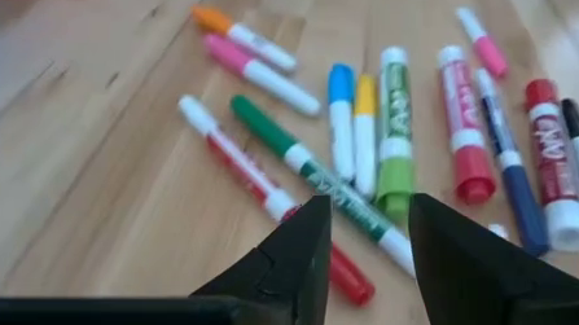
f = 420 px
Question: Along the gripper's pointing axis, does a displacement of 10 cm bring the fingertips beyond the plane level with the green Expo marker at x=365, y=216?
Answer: yes

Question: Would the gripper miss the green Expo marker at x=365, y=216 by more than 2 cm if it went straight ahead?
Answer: yes

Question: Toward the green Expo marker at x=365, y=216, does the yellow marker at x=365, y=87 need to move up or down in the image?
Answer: down

